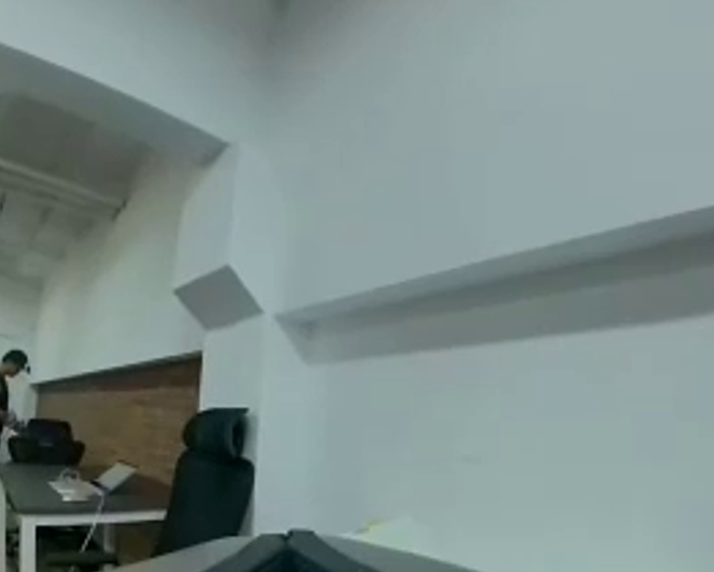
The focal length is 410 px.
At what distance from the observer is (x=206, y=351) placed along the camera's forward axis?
1476 mm

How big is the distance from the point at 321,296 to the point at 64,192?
2732 mm

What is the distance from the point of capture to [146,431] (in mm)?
2043

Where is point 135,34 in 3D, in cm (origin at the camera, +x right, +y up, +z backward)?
(-73.1, 90.3, -121.5)

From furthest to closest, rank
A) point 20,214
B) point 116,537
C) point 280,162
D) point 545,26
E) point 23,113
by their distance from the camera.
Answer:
point 20,214
point 23,113
point 116,537
point 280,162
point 545,26

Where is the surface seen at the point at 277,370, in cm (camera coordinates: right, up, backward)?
(-24.9, -26.9, -127.6)

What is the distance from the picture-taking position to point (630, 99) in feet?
2.52

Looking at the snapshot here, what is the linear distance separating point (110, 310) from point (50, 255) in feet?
8.54

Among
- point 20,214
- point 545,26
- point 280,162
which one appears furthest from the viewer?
point 20,214

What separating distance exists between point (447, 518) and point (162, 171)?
2486 millimetres

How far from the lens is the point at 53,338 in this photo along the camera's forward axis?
141.49 inches

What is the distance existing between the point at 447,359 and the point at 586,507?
47.7 cm

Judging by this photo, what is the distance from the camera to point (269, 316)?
1.30m

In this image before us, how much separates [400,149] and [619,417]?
0.84 meters

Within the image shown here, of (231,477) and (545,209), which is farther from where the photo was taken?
(231,477)

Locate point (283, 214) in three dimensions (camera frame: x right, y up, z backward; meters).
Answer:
(-0.248, 0.247, -1.402)

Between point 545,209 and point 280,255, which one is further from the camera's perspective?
point 280,255

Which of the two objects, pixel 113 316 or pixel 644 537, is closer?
pixel 644 537

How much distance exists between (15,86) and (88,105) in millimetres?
264

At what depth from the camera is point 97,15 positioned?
110.7cm

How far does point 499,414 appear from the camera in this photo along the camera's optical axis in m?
0.94

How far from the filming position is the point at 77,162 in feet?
9.20

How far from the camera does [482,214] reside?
3.048 ft
